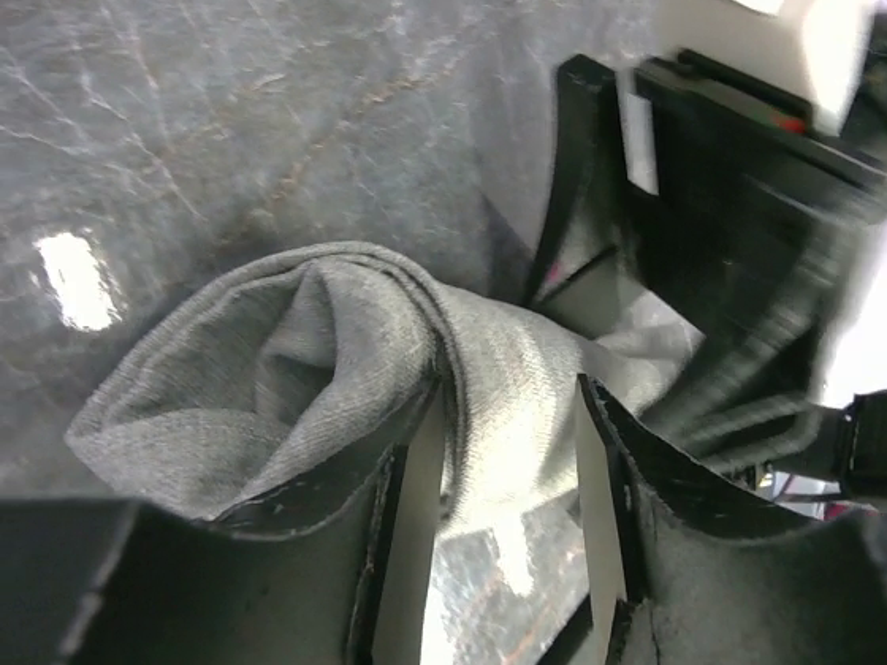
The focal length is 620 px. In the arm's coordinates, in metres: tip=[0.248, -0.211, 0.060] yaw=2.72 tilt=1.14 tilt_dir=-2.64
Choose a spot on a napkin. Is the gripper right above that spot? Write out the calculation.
Napkin: at (317, 361)
Spot straight below the gripper: (489, 390)
Error right in the image ≈ -0.027 m
Error up in the image ≈ 0.007 m
Image right, in the arm's axes = (cos(yaw), sin(yaw)) = (cos(2.72), sin(2.72)) = (-0.912, 0.409)
Image up, in the arm's axes = (-sin(yaw), cos(yaw)) = (-0.409, -0.912)
Move = error right × image right + error up × image up = -0.027 × (-0.912, 0.409) + 0.007 × (-0.409, -0.912) = (0.022, -0.017) m
Target = tip + move = (0.248, -0.211) + (0.022, -0.017) = (0.270, -0.228) m
Distance to move = √(0.022² + (-0.017)²) = 0.028 m
Lined up (within 0.02 m)? 0.028 ≥ 0.02, so no
